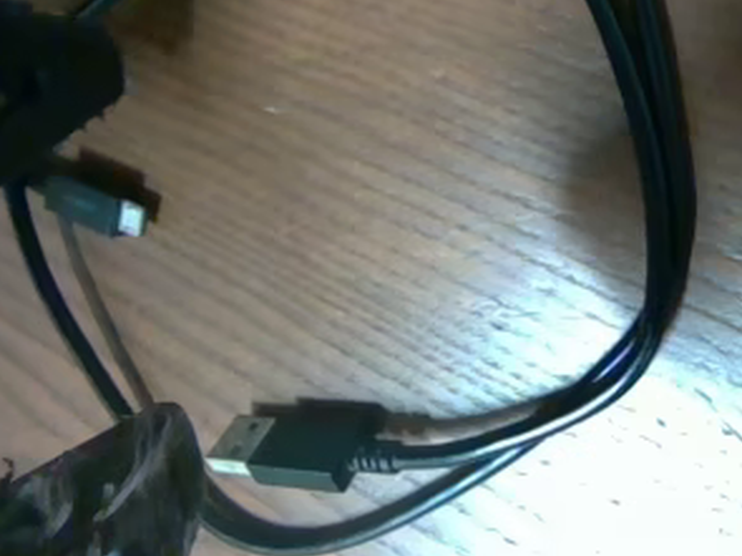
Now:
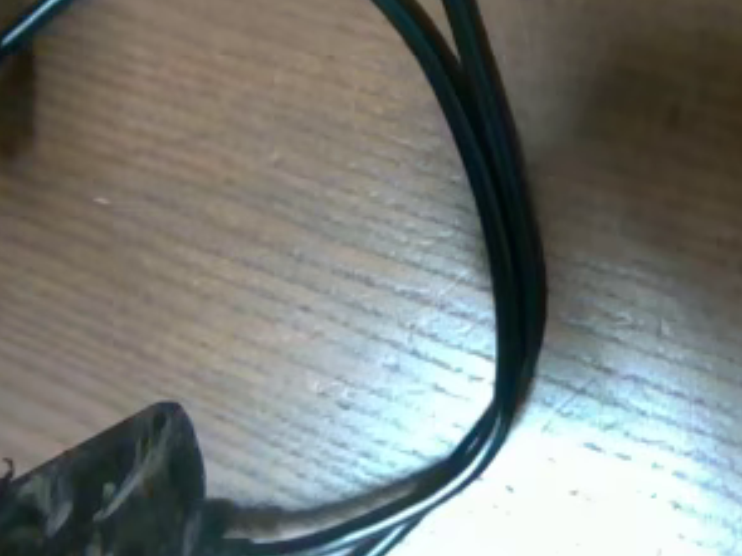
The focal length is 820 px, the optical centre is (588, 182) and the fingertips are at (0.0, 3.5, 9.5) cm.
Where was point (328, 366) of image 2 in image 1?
[483, 286]
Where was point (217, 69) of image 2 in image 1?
out of view
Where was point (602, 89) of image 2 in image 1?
out of view
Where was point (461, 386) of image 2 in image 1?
[615, 315]
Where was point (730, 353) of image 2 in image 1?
out of view
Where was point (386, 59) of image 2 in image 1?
out of view
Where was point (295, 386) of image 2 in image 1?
[450, 303]
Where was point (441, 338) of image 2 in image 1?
[598, 266]
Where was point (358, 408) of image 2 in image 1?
[511, 330]
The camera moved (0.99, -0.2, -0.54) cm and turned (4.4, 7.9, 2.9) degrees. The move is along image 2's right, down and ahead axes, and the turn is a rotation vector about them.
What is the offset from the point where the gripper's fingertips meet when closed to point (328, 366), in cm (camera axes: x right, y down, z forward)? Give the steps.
Same point in image 1: (483, 286)
Lens distortion: small
With the camera's turn undone = (483, 286) rotated by (-4.4, -7.9, -2.9) degrees = (370, 363)
Disparity in x = 370 - 328 = 42 px
Pixels from centre = 370 - 588 = -218 px
Depth = (focal length · move right - pixels from centre · move ahead) / disparity = (820 · 0.99 - (-218) · (-0.54)) / 42 = (811.8 - 117.72) / 42 = 694.08 / 42 = 16.5 cm
Right of the camera = (x - centre x) · depth / focal length = (328 - 588) · 16.5 / 820 = -5.2 cm
Down from the camera = (y - centre y) · depth / focal length = (366 - 182) · 16.5 / 820 = 3.7 cm
Offset = (right, down, depth) - fingertips = (-5.2, 3.7, 16.5) - (0.0, 3.5, 9.5) = (-5.2, 0.2, 7.0) cm
Would the fingertips close on that exact spot? no
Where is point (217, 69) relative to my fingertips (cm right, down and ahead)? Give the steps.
Same point in image 1: out of view, so can't triangulate
Estimated depth ≈ 16.0 cm
Right of the camera = (x - centre x) · depth / focal length = (217 - 588) · 16.0 / 820 = -7.2 cm
Down from the camera = (y - centre y) · depth / focal length = (69 - 182) · 16.0 / 820 = -2.2 cm
Offset = (right, down, depth) - fingertips = (-7.2, -2.2, 16.0) - (0.0, 3.5, 9.5) = (-7.2, -5.7, 6.5) cm
Would the fingertips close on that exact spot? no
